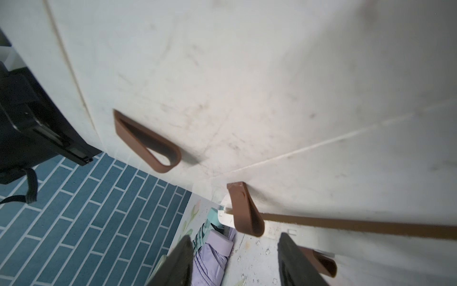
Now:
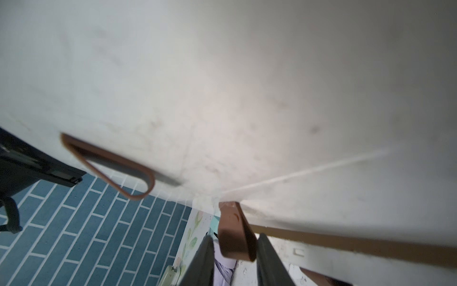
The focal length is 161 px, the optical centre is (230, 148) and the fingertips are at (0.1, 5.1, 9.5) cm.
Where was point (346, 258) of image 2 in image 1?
[333, 236]
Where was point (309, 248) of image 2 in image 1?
[301, 228]
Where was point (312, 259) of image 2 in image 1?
[303, 237]
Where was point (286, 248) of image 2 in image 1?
[280, 229]
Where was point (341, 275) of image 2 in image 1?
[327, 249]
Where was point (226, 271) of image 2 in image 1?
[221, 258]
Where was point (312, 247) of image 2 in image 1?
[303, 227]
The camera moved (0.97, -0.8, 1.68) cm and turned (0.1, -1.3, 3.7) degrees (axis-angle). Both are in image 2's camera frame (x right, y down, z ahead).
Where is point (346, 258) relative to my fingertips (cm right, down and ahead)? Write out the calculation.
Same point in image 1: (333, 236)
Lens distortion: small
Corrected for the turn = (333, 236) rotated by (-0.1, 1.3, -3.7) degrees = (344, 231)
Parallax in y = 231 - 258 = -27 px
Pixels from centre = 231 - 148 = 83 px
Depth = (focal length * move down - pixels from centre * move ahead) / parallax = (161 * (-0.8) - 83 * 1.68) / (-27) = (-128.8 - 139.44) / (-27) = -268.24 / (-27) = 9.9 cm
Right of the camera ≈ 7.2 cm
Down from the camera ≈ 6.4 cm
From the fingertips = (right, down, depth) - fingertips = (7.2, 6.4, 9.9) - (0.1, 5.1, 9.5) = (7.1, 1.3, 0.4) cm
If I closed now, would that point be between the fingertips? no
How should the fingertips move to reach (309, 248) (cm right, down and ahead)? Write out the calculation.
Same point in image 1: (301, 228)
Lens distortion: small
Corrected for the turn = (301, 228) rotated by (-0.1, 1.3, -3.7) degrees = (311, 224)
Parallax in y = 224 - 248 = -24 px
Pixels from centre = 224 - 148 = 76 px
Depth = (focal length * move down - pixels from centre * move ahead) / parallax = (161 * (-0.8) - 76 * 1.68) / (-24) = (-128.8 - 127.68) / (-24) = -256.48 / (-24) = 10.7 cm
Right of the camera ≈ 5.3 cm
Down from the camera ≈ 6.2 cm
From the fingertips = (right, down, depth) - fingertips = (5.3, 6.2, 10.7) - (0.1, 5.1, 9.5) = (5.2, 1.1, 1.2) cm
If I closed now, would that point be between the fingertips? no
